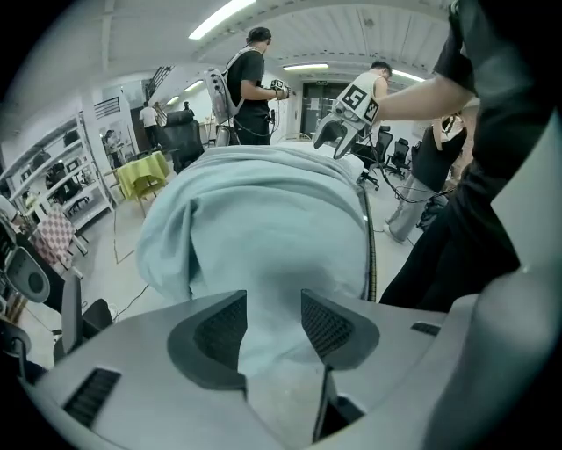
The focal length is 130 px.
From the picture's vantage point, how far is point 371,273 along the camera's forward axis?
224 millimetres

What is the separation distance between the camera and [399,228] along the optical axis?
124.6 cm

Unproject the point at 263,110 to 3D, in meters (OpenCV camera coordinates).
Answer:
(-0.104, -0.860, 0.804)

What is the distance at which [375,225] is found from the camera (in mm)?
1476

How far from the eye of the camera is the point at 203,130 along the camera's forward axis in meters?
3.835

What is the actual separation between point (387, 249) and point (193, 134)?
2746 millimetres

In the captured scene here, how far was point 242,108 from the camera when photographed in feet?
2.569

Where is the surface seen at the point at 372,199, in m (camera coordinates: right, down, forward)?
(1.566, -0.429, 1.889)

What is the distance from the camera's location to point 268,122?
86.3cm

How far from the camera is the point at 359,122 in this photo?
0.804ft

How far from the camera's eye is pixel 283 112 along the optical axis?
3674mm

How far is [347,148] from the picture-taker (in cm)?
29.7

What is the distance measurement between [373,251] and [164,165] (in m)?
2.086

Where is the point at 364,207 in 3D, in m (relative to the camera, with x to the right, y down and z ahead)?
(0.308, -0.061, 0.418)

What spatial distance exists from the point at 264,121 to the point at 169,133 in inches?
48.03
